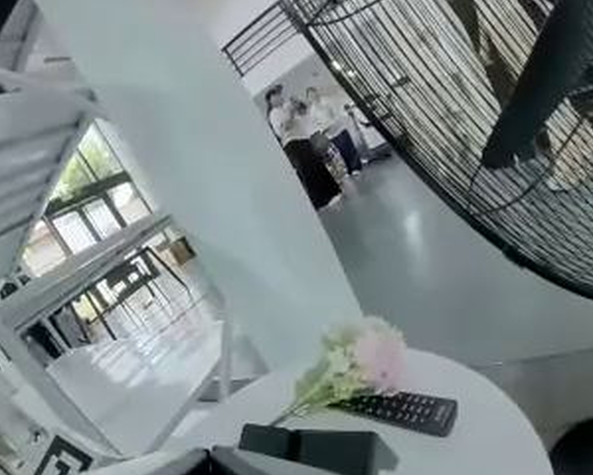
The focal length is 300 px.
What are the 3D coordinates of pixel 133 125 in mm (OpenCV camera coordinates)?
(-342, -262, 593)

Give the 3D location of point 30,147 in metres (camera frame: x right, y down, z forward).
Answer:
(-0.790, -0.330, 0.704)

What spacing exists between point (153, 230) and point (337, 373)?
56.3 cm

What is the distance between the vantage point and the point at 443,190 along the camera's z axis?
0.888 feet

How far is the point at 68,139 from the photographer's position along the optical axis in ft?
2.744

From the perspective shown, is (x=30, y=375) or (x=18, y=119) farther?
(x=18, y=119)

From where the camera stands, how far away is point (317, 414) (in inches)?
13.59

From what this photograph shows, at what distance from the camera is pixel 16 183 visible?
787mm

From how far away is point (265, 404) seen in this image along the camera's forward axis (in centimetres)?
41.2

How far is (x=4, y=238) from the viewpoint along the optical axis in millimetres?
1042

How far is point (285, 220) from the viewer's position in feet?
2.208

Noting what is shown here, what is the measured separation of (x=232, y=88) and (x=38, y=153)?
2.297 feet

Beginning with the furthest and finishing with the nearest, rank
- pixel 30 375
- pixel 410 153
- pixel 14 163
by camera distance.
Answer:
pixel 14 163
pixel 30 375
pixel 410 153

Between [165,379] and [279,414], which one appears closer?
[279,414]

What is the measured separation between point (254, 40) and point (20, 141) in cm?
591.5

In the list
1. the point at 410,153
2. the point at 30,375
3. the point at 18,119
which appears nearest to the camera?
the point at 410,153

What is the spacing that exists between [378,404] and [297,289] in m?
0.379

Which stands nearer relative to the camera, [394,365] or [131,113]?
[394,365]

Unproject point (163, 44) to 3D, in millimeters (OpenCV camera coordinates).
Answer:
(-243, -404, 537)

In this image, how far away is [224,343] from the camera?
70.3cm

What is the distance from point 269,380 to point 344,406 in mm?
175

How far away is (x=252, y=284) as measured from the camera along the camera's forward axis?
67.3 cm

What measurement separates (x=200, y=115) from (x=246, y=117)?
0.373ft
